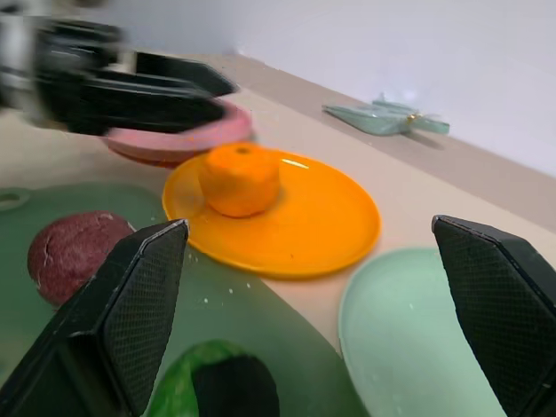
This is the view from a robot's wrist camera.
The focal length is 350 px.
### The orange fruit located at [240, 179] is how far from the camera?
27.9 centimetres.

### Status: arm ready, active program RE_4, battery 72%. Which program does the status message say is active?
RE_4

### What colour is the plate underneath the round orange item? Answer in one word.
Orange

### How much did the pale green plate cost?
I can't tell from the photo.

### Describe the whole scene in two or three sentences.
Several colourful plates and a dark green mat or board sit on a pale tabletop against a light wall, with a few round, fruit-like items among them. Dark gripper fingers frame the bottom corners, and another black gripper reaches in from the upper left. A pale green, leaf-like object lies near the wall.

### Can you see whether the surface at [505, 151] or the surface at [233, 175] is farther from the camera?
The surface at [505, 151].

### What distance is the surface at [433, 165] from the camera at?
48.9 centimetres.

